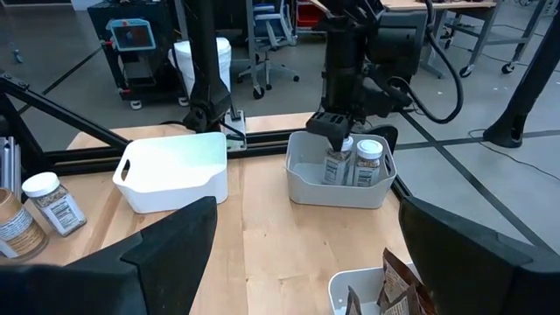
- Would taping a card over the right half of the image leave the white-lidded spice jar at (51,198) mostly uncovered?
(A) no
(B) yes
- B
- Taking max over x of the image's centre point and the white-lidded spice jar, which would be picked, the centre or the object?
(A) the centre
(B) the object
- A
